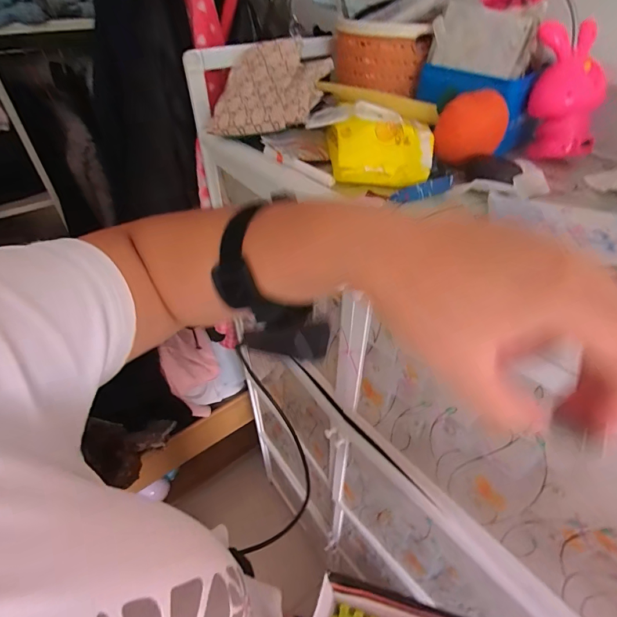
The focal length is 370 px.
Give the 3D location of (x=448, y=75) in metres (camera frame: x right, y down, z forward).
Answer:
(0.176, -0.292, 0.479)

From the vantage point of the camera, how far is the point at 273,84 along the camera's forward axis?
47.0 centimetres

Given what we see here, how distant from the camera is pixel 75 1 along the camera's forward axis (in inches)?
31.91

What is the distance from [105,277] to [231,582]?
197 mm

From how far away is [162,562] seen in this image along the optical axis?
180 mm

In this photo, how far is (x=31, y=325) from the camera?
0.204m

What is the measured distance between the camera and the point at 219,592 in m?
0.185

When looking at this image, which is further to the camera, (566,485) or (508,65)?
(508,65)

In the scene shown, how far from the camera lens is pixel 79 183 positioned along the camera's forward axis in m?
1.045

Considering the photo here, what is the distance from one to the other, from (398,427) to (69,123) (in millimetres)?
1075

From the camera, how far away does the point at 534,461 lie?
0.302 meters

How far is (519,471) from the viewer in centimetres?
31.8

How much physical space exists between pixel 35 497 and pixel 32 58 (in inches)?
49.53

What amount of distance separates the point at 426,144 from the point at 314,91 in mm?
150

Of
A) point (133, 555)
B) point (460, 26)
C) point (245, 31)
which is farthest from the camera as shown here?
point (245, 31)

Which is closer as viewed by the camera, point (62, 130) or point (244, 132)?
point (244, 132)

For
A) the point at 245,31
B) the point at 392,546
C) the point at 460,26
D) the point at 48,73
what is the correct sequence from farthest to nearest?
the point at 48,73 → the point at 245,31 → the point at 392,546 → the point at 460,26

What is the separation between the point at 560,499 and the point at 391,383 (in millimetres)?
177

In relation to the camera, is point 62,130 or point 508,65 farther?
point 62,130

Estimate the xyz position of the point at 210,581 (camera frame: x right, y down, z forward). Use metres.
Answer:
(-0.050, 0.140, 0.185)

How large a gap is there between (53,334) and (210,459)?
1234 mm

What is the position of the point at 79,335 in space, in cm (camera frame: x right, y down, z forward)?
(-14.0, 1.7, 22.8)

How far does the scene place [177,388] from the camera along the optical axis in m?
0.999
